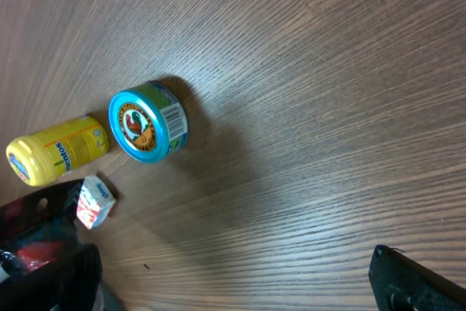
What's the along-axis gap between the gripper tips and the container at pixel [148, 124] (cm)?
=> ~16.7 centimeters
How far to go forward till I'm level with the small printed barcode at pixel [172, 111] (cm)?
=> ~17.1 centimeters
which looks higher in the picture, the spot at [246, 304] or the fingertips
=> the fingertips
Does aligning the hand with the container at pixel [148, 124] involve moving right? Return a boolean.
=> false
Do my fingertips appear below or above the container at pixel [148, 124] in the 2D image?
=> below
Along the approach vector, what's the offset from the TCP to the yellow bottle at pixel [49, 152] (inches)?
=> ~7.4 inches
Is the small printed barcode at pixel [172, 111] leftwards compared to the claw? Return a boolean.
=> true
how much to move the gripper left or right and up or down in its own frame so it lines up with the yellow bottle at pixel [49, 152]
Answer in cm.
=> 19.3 centimeters left and 4.5 centimeters down
